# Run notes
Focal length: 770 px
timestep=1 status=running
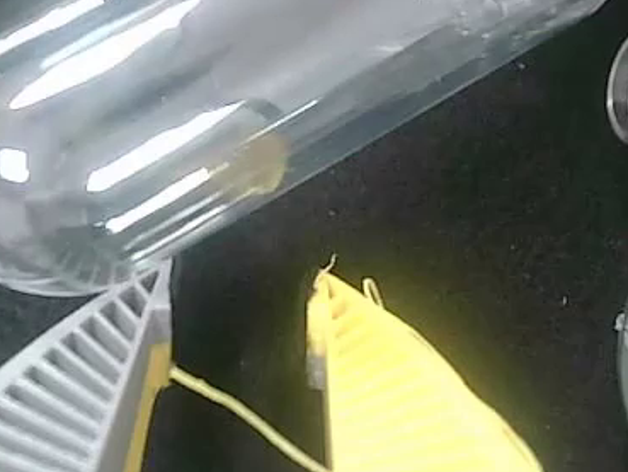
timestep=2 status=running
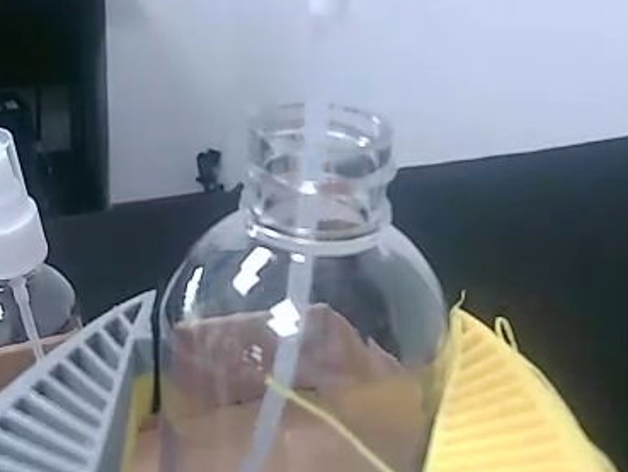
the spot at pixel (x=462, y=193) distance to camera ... 581 mm
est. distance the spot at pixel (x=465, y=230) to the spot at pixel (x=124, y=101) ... 1409 mm
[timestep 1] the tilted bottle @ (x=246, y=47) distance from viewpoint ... 89 mm
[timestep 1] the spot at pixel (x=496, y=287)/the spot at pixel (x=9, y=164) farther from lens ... The spot at pixel (x=496, y=287)
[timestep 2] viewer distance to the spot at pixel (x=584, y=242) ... 529 mm
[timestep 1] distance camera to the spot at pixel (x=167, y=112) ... 89 mm
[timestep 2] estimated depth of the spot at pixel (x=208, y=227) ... 490 mm
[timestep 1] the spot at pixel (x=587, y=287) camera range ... 139 mm
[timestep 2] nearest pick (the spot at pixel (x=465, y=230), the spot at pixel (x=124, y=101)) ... The spot at pixel (x=465, y=230)
